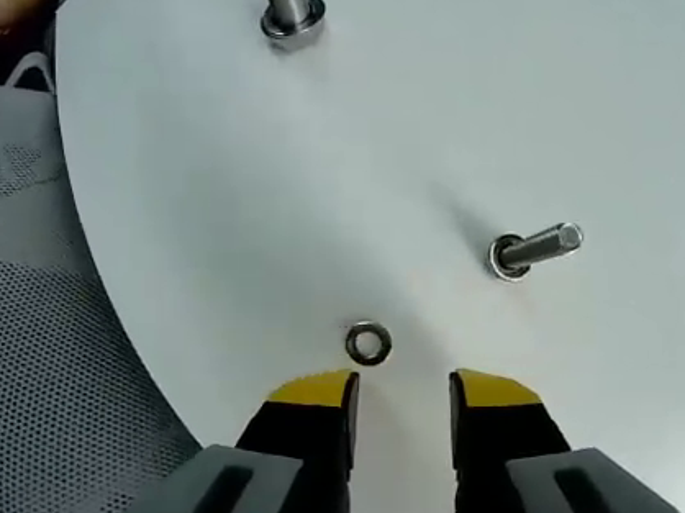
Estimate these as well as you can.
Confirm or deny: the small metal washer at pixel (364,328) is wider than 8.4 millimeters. yes
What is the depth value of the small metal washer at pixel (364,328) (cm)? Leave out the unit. 14.9
